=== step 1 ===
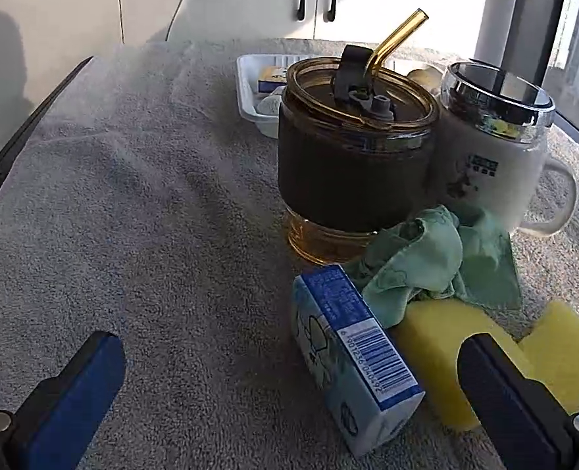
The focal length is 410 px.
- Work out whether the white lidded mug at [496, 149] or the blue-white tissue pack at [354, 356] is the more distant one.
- The white lidded mug.
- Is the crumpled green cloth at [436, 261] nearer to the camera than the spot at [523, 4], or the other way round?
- The crumpled green cloth at [436, 261].
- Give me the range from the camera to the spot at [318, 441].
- Around 172 mm.
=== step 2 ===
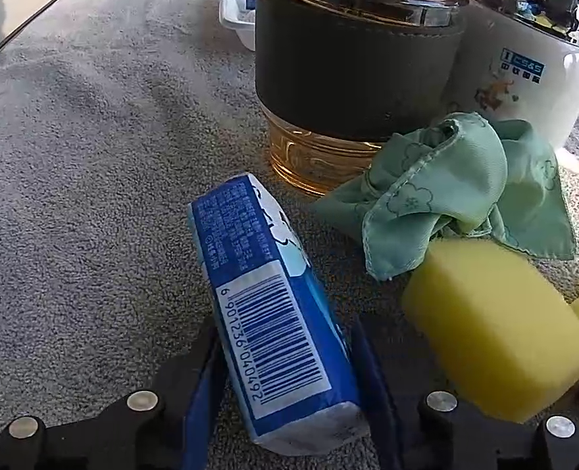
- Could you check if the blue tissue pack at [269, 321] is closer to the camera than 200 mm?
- Yes.
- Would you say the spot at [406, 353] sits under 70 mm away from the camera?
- No.
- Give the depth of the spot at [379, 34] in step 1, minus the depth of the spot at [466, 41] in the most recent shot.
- 597 mm.
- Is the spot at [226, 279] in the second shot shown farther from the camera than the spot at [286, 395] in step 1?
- No.
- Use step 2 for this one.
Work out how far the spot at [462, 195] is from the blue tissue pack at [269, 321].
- Around 74 mm.
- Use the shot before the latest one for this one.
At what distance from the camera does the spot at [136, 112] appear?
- Around 410 mm.
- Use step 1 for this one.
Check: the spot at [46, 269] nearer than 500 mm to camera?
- Yes.
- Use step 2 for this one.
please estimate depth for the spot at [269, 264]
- Around 109 mm.
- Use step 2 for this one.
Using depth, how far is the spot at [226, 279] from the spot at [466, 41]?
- Around 148 mm.
